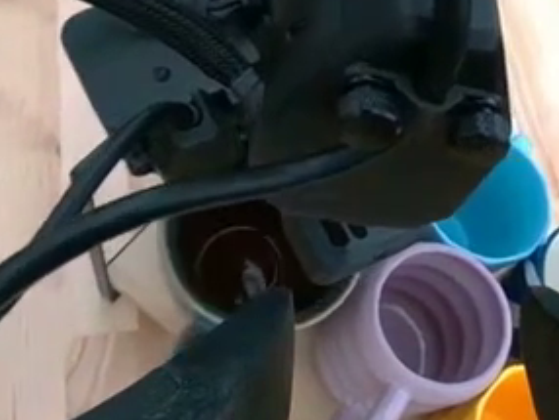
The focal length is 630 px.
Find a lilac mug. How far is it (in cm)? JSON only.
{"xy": [413, 340], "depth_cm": 39.6}
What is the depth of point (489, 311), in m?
0.352
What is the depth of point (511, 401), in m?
0.382
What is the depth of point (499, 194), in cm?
42.7
